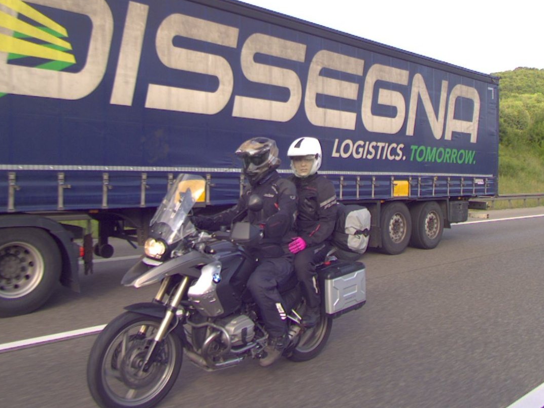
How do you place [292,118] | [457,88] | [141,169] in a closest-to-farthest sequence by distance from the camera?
1. [141,169]
2. [292,118]
3. [457,88]

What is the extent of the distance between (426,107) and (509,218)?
1111 centimetres

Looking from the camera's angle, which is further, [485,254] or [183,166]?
[485,254]

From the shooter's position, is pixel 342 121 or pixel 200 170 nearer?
pixel 200 170

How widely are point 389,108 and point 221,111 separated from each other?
403 centimetres

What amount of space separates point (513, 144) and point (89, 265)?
55.7 meters

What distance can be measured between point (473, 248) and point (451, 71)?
12.5ft

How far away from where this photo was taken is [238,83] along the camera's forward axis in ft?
23.7

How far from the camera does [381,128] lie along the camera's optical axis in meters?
9.59

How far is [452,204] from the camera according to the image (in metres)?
11.7

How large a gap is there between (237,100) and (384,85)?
3.63 m

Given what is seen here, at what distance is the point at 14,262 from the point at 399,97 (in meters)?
7.45

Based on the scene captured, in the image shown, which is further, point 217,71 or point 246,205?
point 217,71

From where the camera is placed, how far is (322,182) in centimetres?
418

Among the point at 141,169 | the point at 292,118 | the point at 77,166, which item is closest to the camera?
the point at 77,166

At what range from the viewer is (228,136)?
23.5ft

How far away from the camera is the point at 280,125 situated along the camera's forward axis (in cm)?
788

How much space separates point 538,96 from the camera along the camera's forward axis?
14.4 meters

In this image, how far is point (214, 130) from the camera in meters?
6.98

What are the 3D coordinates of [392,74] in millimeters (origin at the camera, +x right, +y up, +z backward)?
(2349, 2442, -9823)

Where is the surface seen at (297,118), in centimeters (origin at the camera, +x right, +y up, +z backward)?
(41, 133, -810)

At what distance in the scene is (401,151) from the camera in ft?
33.0

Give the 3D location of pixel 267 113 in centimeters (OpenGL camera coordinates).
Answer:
(-7, 133, -766)
